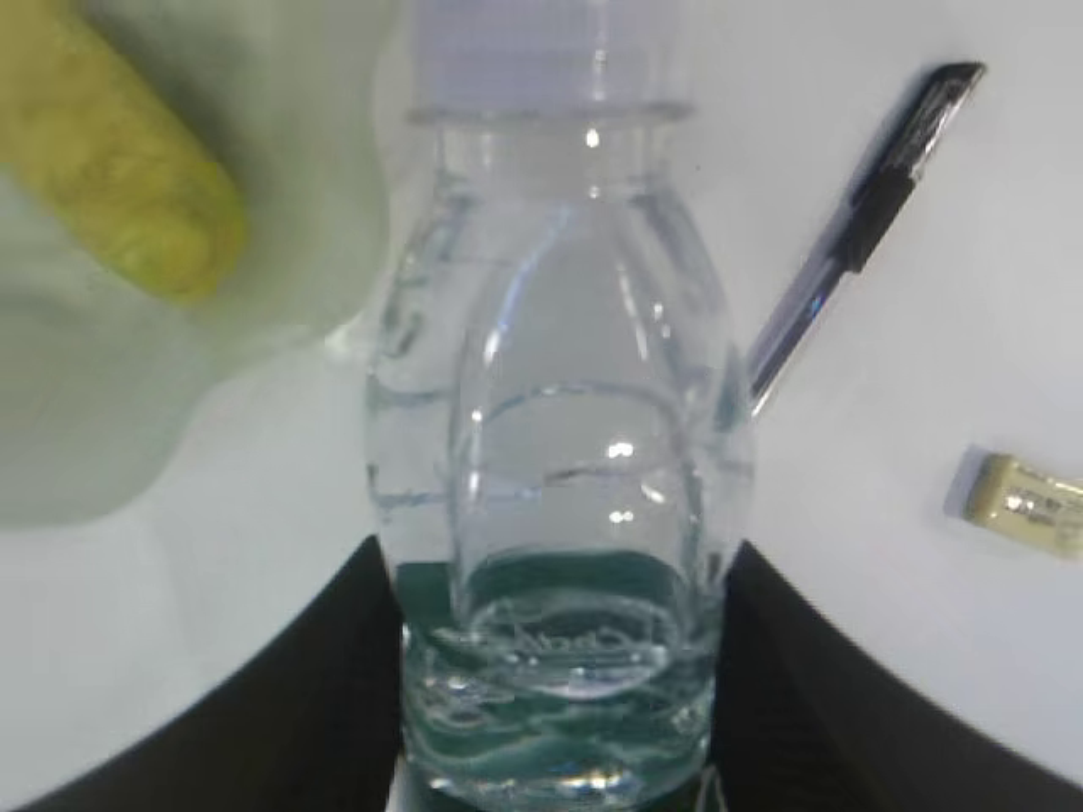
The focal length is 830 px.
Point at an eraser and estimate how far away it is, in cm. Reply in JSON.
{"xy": [1017, 501], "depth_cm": 24.5}
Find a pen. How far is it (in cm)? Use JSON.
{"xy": [845, 254], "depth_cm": 23.9}
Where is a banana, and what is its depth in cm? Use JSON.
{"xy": [120, 153], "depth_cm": 17.4}
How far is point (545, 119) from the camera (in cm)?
22.8
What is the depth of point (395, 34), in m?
0.223
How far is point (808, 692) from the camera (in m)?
0.079
